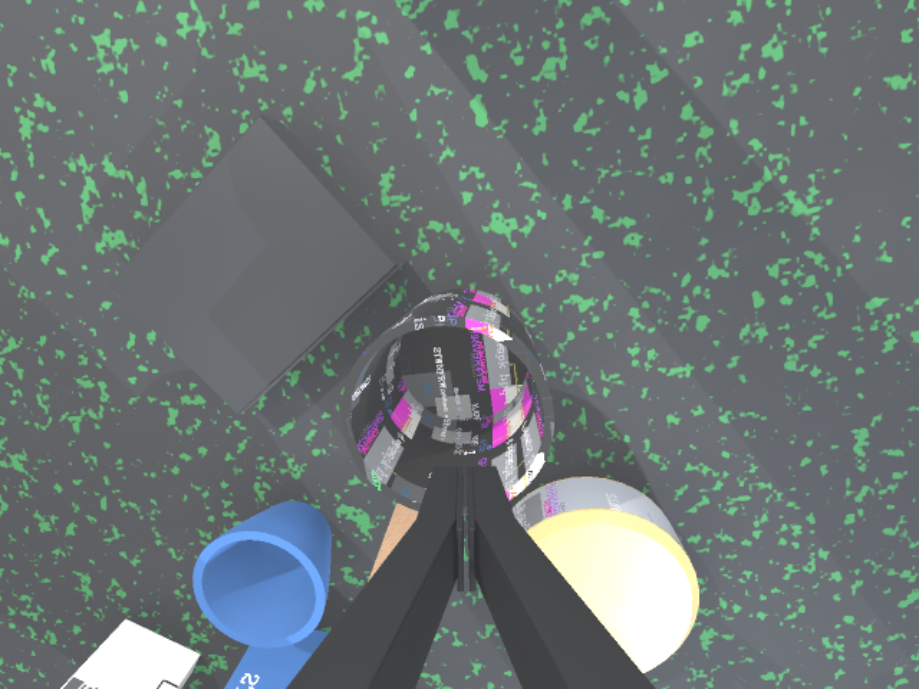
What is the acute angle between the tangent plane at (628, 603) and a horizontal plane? 0 degrees
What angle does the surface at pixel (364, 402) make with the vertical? 1 degree
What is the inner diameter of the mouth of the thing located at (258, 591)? 4.9 cm
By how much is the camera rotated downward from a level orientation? 75 degrees
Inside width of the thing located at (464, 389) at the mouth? 6.0 cm
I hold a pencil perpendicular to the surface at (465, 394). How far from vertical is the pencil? 0 degrees
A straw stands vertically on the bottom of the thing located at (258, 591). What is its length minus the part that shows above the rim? 3.4 cm
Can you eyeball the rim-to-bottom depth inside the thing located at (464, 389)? 6.8 cm
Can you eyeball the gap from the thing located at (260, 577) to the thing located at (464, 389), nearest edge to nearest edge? 6.3 cm
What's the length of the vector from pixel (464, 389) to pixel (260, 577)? 13.4 cm
